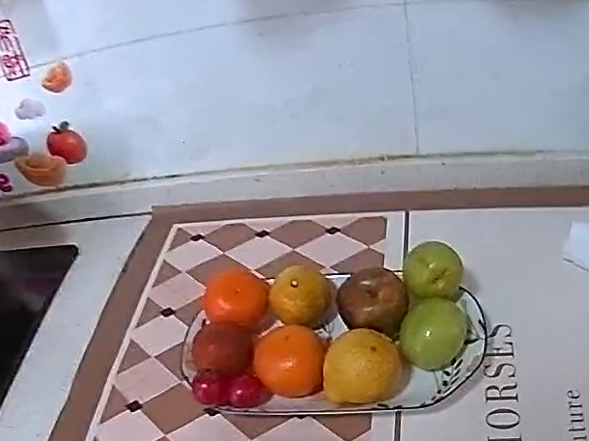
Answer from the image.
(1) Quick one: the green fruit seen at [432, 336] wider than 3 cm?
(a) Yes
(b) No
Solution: (a)
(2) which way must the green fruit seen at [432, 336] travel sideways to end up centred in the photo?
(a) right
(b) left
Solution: (b)
